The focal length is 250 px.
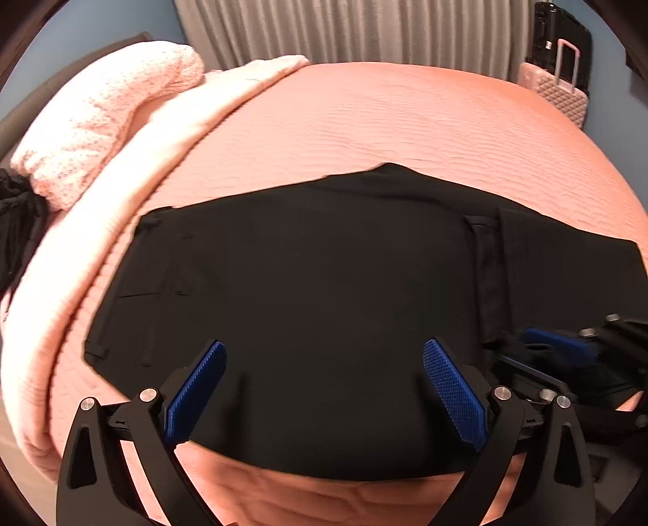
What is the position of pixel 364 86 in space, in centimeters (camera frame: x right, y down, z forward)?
(8.7, -43.6, 46.0)

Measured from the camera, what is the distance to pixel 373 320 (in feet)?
0.473

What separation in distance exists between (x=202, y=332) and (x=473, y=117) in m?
0.505

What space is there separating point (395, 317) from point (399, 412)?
0.183 feet

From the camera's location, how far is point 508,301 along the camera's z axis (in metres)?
0.133

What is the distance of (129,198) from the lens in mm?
262

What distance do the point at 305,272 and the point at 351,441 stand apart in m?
0.108

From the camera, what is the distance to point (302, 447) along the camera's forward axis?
10.5 centimetres

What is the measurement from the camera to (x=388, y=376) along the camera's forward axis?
0.125 metres

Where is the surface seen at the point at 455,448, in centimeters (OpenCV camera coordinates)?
(6.6, 8.9, 9.3)

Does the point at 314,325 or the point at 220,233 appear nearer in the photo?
the point at 314,325

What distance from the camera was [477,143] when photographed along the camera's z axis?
275 millimetres

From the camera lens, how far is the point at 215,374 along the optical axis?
0.314 ft

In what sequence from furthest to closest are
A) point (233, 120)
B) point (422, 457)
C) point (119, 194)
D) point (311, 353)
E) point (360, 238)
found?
point (233, 120) → point (119, 194) → point (360, 238) → point (311, 353) → point (422, 457)

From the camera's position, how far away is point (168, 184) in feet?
0.977

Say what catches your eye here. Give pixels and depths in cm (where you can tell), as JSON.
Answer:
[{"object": "pink quilted bed", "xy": [385, 121], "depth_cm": 32.4}, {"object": "pink suitcase", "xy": [559, 89]}, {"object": "dotted pillow", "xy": [105, 117]}]

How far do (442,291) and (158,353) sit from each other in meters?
0.194

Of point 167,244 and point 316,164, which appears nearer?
point 167,244
